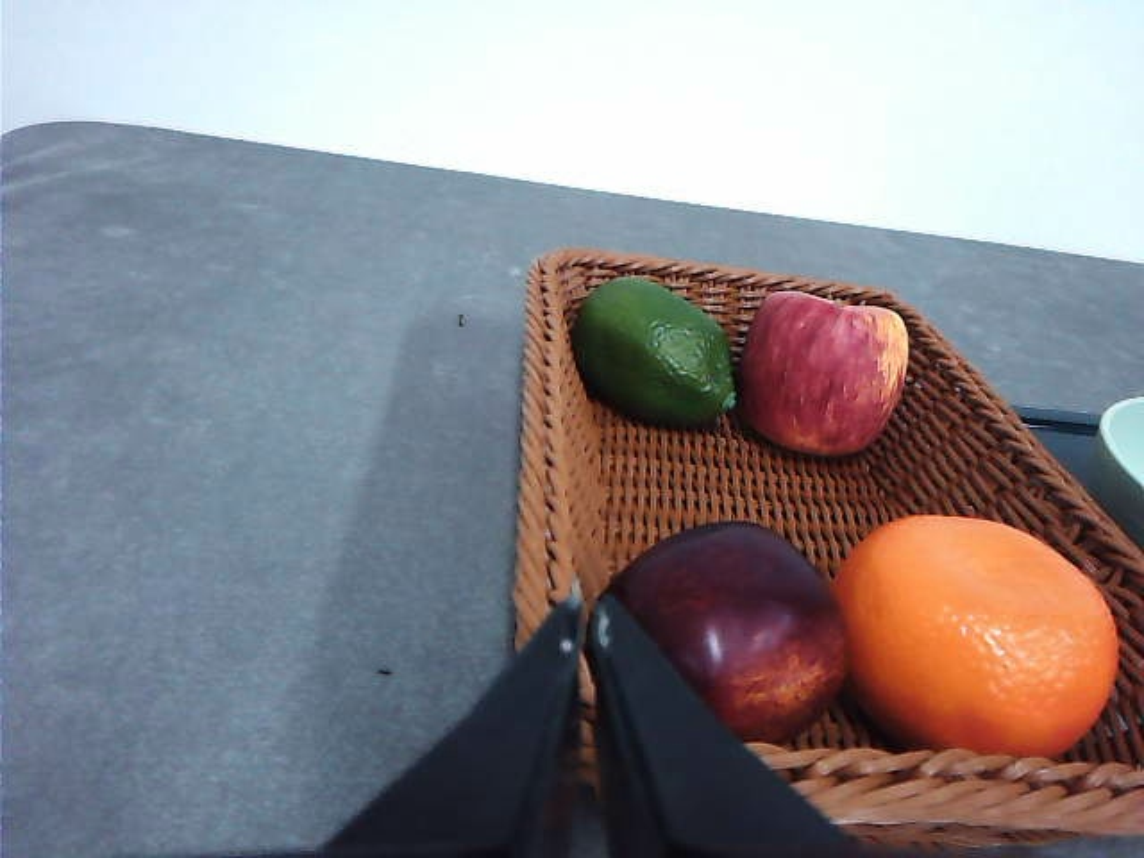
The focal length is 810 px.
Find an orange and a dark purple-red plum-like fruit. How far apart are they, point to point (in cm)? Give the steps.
Orange: at (975, 633), depth ~ 21.2 cm
Dark purple-red plum-like fruit: at (742, 626), depth ~ 19.9 cm
Offset in the image plane ~ 6.3 cm
Depth offset = 21.2 - 19.9 = 1.3 cm
Total distance = sqrt(offset in the image plane**2 + depth offset**2) = sqrt(6.3**2 + 1.3**2) = 6.4 cm
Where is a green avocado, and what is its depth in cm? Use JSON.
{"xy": [653, 351], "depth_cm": 35.0}
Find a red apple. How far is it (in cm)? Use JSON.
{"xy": [823, 374], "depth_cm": 33.6}
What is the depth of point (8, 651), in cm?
23.9
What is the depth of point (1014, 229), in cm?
76.5
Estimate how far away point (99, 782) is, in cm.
21.0
